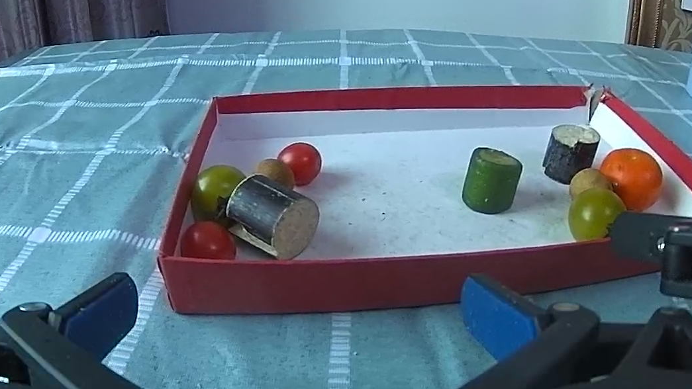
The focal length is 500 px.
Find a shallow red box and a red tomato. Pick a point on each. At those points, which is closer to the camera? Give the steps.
Shallow red box: at (397, 239), depth ≈ 25.4 cm
Red tomato: at (301, 158), depth ≈ 29.5 cm
Comparison: 25.4 < 29.5
Closer: shallow red box
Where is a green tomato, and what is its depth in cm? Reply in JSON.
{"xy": [592, 212], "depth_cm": 22.5}
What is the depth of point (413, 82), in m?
0.47
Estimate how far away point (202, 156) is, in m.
0.30
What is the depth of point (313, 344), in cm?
19.6
